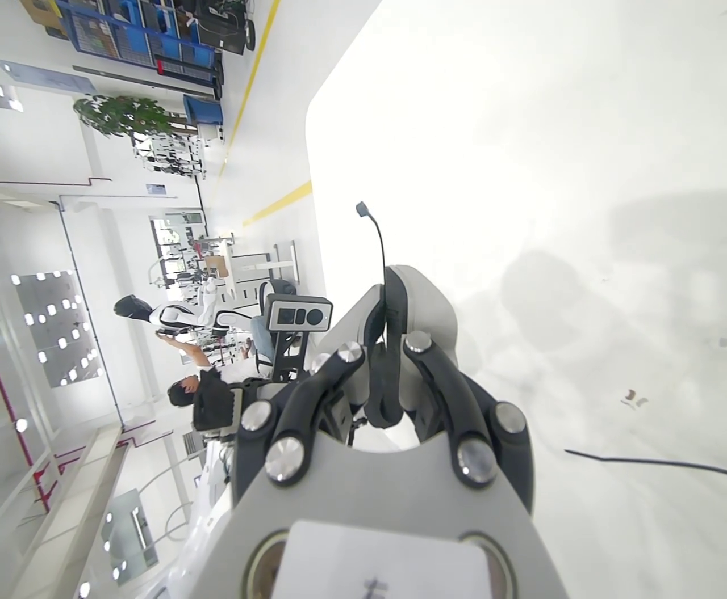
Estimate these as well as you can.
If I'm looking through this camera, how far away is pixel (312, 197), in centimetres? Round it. 216
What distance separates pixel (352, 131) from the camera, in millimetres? 375
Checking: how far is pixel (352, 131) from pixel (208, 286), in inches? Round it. 106
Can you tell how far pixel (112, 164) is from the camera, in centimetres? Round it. 471
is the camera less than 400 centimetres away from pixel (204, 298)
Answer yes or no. yes
